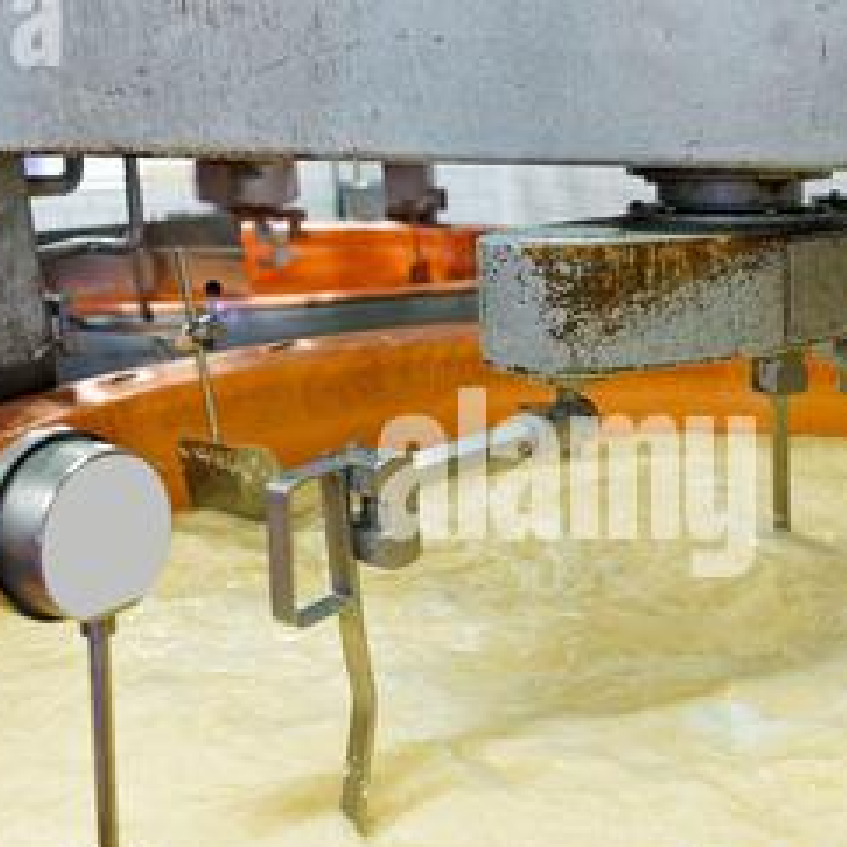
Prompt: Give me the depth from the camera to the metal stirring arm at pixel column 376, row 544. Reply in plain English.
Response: Depth: 2.16 meters.

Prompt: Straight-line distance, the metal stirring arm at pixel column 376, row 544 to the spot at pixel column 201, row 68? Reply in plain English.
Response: ~0.56 meters

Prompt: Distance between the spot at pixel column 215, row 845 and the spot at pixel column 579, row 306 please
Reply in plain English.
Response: approx 0.72 meters

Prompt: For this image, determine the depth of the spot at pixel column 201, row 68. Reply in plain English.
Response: The depth is 1.85 meters.

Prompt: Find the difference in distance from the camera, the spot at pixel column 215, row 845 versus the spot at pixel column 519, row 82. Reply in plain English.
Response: It's 0.37 meters deeper.

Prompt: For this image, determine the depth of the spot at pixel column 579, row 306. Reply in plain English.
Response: 2.00 meters, roughly.

